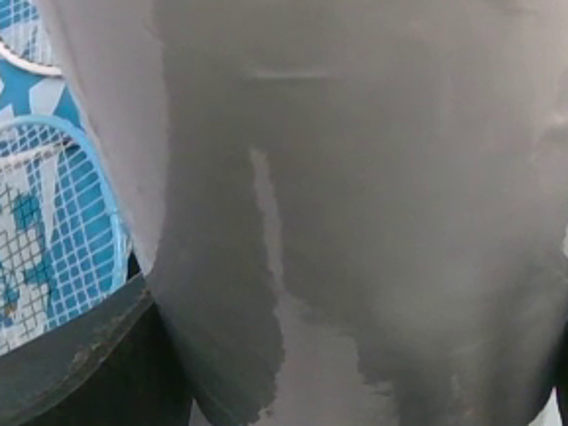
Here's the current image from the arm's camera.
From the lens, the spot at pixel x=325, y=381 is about 0.104 metres away.
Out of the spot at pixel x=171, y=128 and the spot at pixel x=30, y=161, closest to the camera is the spot at pixel x=171, y=128.
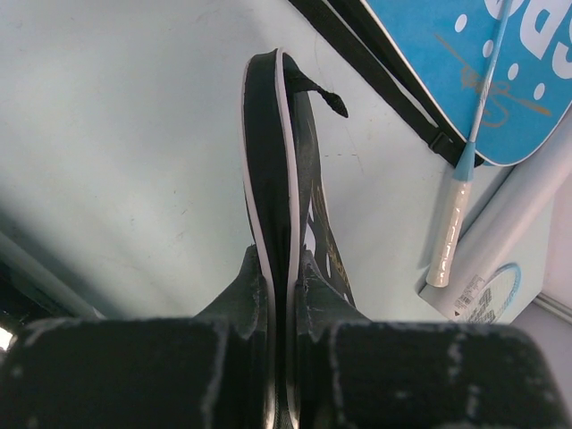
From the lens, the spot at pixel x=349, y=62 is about 0.304 metres away.
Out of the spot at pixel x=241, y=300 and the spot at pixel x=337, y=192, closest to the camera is the spot at pixel x=241, y=300.
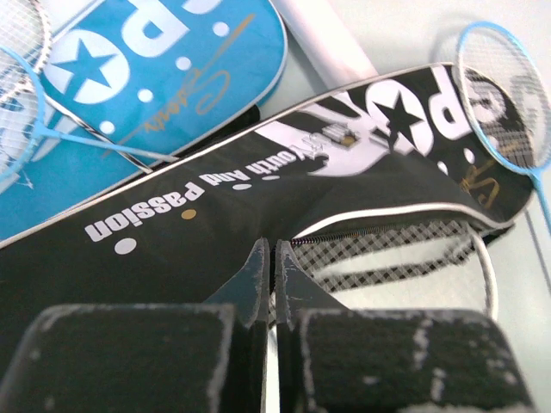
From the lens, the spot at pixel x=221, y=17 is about 0.456 metres away.
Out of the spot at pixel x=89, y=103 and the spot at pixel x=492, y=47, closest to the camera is the spot at pixel x=89, y=103.
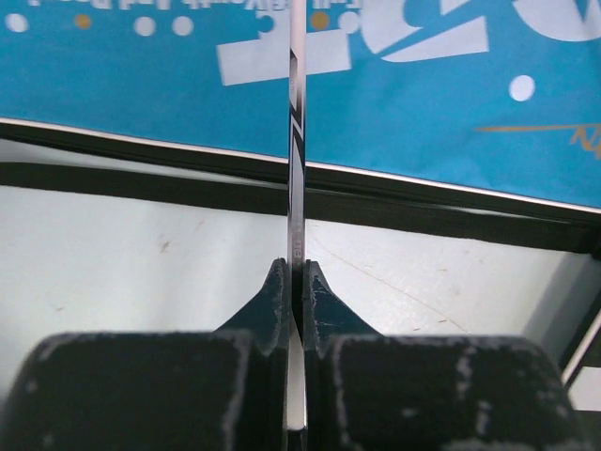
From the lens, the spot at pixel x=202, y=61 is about 0.232 metres away.
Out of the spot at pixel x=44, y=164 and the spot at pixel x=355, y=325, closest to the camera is the spot at pixel x=355, y=325.
